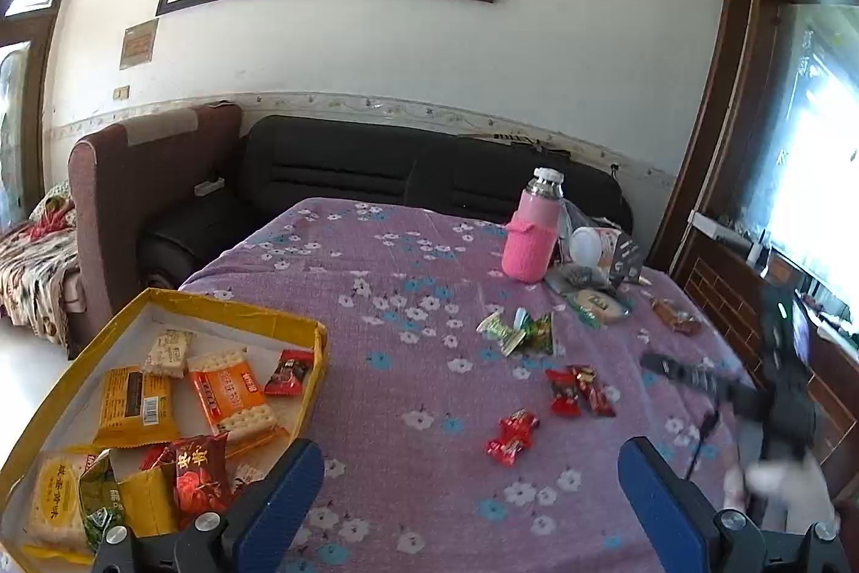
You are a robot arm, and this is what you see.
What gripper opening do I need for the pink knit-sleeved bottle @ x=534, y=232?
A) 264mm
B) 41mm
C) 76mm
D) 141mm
C
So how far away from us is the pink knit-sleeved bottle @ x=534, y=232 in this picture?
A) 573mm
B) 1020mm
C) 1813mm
A
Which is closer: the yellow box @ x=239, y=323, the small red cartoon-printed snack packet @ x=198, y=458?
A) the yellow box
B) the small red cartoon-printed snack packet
B
